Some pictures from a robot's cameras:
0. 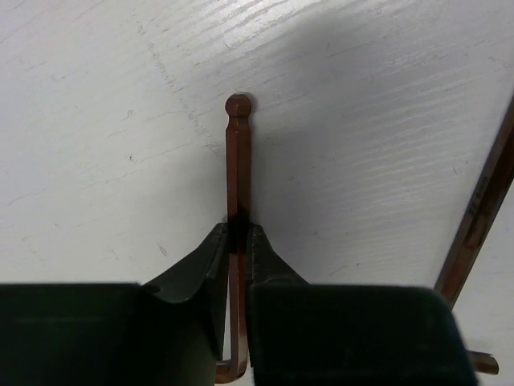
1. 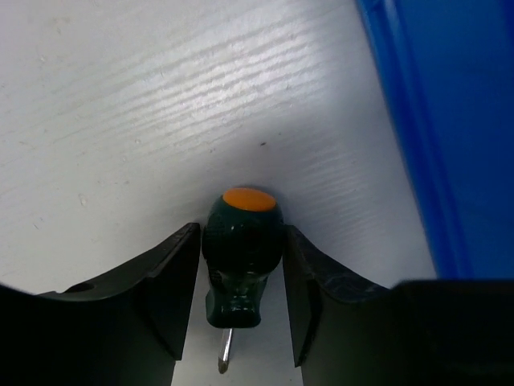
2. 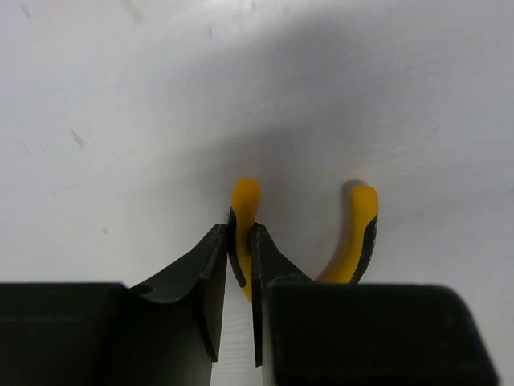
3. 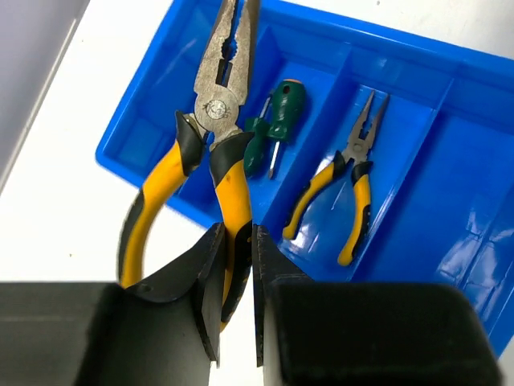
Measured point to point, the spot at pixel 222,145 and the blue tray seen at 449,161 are 23.3 cm apart.
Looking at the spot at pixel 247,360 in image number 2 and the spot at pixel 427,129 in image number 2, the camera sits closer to the spot at pixel 427,129 in image number 2.
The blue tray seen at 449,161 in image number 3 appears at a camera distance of 27.6 cm.
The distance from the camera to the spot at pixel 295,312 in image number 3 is 3.2 cm.
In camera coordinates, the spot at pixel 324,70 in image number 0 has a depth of 11.4 cm.
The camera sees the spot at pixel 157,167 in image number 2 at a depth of 14.8 cm.
